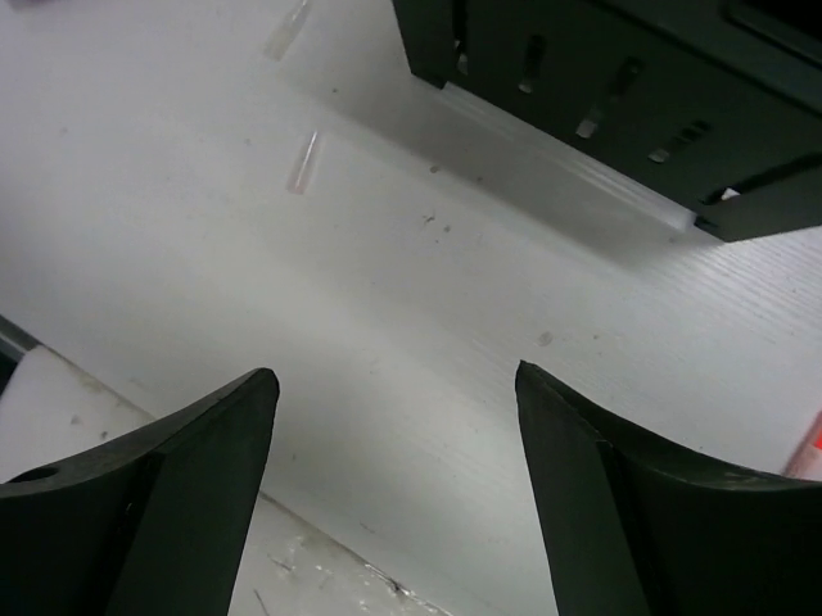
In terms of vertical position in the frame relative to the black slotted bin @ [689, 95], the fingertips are further down.
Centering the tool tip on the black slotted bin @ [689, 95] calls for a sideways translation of 3.6 inches right.
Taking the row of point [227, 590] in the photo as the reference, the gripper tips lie above it.
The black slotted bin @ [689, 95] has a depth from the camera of 6.1 inches.
